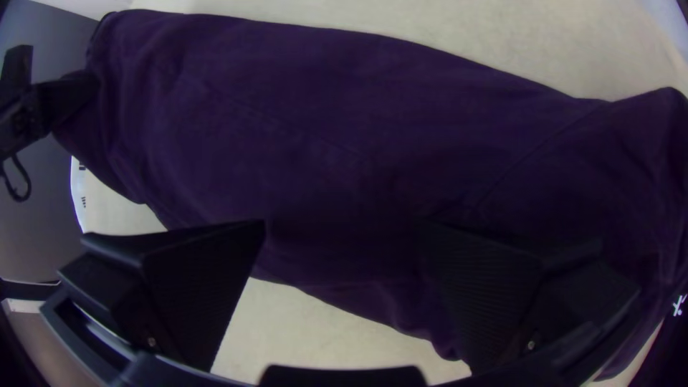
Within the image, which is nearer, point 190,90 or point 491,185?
point 491,185

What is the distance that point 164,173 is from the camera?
13.7cm

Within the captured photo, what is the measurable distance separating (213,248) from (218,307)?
22 mm

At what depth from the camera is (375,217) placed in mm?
106

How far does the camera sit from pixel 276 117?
4.71 inches

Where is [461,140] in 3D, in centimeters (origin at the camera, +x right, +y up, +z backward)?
(4.9, 1.0, -9.5)

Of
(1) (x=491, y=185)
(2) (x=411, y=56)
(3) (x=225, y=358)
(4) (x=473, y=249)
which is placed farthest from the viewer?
(3) (x=225, y=358)

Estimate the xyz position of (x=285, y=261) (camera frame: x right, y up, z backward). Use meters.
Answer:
(-0.030, -0.050, -0.117)

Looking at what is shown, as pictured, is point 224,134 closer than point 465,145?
No

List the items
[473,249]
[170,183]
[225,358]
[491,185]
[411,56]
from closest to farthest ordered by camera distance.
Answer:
1. [473,249]
2. [491,185]
3. [411,56]
4. [170,183]
5. [225,358]

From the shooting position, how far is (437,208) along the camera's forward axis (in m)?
0.10

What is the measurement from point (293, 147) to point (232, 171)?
0.04 m

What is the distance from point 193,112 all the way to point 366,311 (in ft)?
0.51

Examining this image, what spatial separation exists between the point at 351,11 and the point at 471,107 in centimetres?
8.7

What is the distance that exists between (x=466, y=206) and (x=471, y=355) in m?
0.06

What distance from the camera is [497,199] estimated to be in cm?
8.9

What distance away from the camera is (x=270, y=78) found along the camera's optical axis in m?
0.12

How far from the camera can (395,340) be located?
0.378 ft

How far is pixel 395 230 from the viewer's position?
10.4cm

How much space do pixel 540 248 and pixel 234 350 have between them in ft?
0.78

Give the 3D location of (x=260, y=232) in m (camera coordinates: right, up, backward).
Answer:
(-0.036, -0.029, -0.098)

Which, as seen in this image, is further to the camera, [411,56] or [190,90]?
[190,90]

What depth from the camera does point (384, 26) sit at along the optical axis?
11.8 cm
